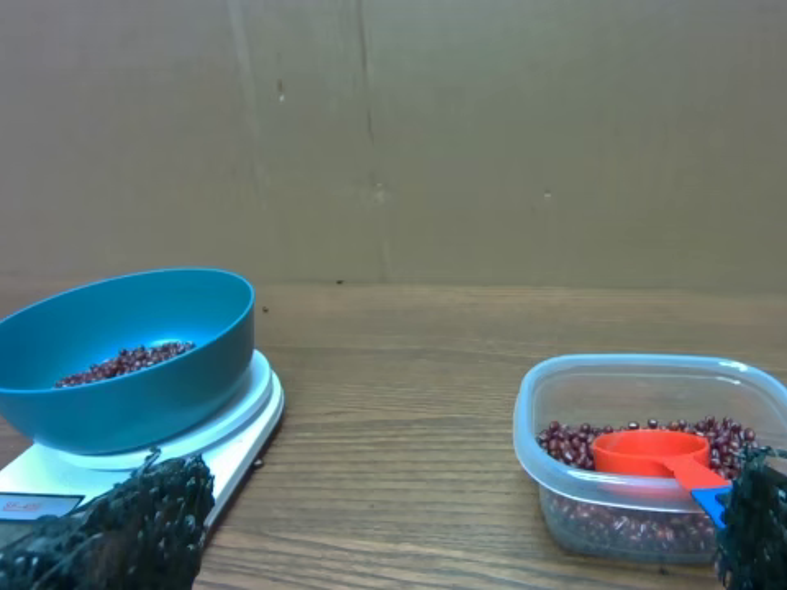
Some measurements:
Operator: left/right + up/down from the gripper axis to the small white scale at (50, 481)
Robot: 0.268 m to the left; 0.174 m down
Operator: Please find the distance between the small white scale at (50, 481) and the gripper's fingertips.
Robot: roughly 0.366 m
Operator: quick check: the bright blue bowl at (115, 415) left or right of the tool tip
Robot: left
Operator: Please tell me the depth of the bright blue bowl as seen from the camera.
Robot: roughly 0.299 m
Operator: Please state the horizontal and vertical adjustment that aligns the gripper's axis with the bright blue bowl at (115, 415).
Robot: 0.205 m to the left; 0.116 m down
